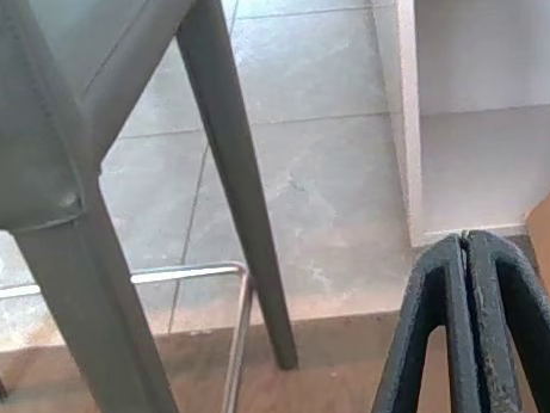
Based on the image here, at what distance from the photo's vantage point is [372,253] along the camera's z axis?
1196mm

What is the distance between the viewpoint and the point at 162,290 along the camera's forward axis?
121.2 centimetres

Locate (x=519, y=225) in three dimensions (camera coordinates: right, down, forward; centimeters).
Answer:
(33.4, 2.4, 100.6)

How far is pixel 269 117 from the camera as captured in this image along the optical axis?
1.614 m

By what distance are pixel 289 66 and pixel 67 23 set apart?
130.2 cm

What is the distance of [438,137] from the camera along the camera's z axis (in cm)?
122.4

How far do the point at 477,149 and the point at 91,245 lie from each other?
86.8 cm

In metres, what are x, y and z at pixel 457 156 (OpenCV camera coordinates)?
(0.284, -0.077, 1.165)

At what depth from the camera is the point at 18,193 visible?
0.391m

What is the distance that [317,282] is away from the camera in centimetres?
116.4

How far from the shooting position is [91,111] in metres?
0.419

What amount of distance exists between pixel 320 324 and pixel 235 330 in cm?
11.9

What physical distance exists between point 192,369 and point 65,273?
2.157 feet

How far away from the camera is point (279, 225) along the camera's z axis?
51.32 inches

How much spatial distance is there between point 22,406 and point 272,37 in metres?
1.164

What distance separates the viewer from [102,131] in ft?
1.416

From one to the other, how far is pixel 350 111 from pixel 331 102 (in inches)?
2.32

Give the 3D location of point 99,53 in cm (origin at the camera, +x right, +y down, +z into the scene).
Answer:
(-9.6, -8.6, 47.0)
